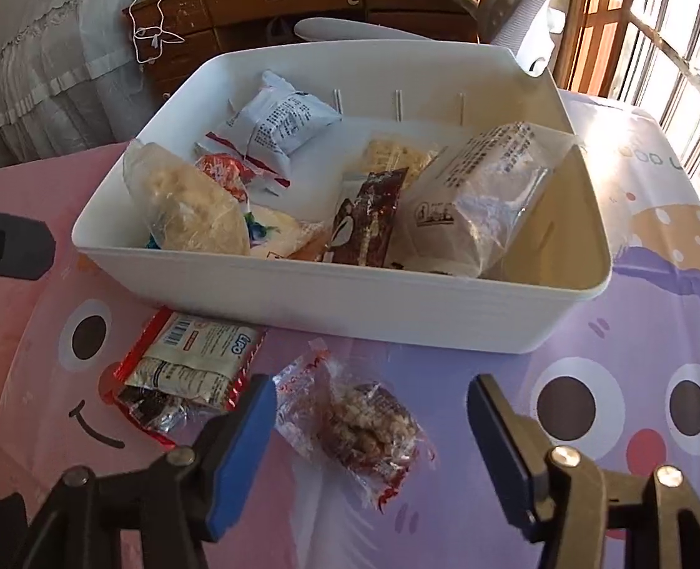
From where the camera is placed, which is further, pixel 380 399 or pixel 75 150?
pixel 75 150

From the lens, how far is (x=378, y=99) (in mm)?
334

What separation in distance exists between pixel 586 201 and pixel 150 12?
1368 mm

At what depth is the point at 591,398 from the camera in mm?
192

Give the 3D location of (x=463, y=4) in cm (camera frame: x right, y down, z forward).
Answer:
(27.1, -69.4, 72.9)

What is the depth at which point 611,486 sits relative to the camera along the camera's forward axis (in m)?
0.062

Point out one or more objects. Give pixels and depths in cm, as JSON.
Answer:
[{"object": "red-and-white packet", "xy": [189, 361], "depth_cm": 20.9}, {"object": "white bin", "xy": [358, 301], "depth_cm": 18.2}, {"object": "printed cloth", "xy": [645, 413], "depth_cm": 17.8}]

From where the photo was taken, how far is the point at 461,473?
0.605 ft

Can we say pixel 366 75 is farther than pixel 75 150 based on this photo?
No

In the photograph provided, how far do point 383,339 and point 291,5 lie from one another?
3.536ft

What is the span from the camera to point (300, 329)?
0.241 m

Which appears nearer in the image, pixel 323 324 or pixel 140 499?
pixel 140 499

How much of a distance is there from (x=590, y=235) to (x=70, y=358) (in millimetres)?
381

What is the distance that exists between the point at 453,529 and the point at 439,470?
0.036 metres

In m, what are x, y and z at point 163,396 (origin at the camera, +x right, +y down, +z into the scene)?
(-0.116, 0.069, 0.209)

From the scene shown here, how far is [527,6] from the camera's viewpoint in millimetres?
359

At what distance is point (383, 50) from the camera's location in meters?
0.290

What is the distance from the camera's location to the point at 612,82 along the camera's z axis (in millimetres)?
595
